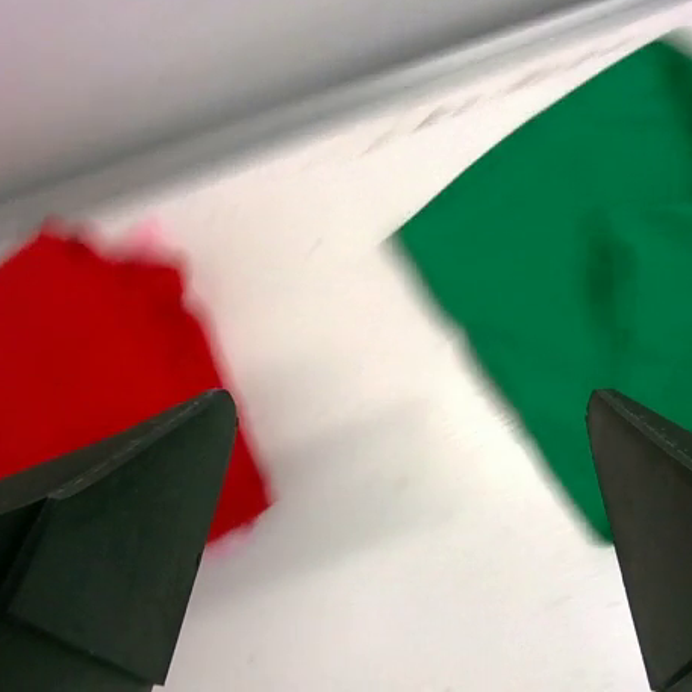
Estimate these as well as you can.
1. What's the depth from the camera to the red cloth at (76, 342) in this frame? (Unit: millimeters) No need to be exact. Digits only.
310
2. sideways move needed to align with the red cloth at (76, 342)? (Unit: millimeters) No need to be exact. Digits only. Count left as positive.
182
